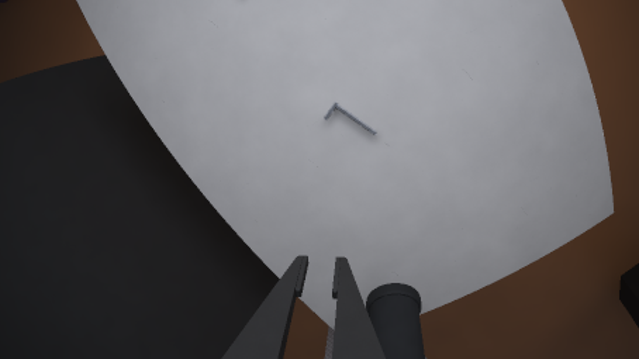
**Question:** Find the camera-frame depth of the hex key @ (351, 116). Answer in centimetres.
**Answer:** Roughly 33.9 centimetres from the viewpoint.

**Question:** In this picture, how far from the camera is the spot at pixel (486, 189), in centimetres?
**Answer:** Approximately 35.5 centimetres.

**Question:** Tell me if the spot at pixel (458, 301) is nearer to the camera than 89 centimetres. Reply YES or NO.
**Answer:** NO

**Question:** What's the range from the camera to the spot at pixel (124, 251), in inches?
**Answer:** Looks like 19.8 inches.

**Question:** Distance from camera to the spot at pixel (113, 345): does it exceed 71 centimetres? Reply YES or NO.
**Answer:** NO

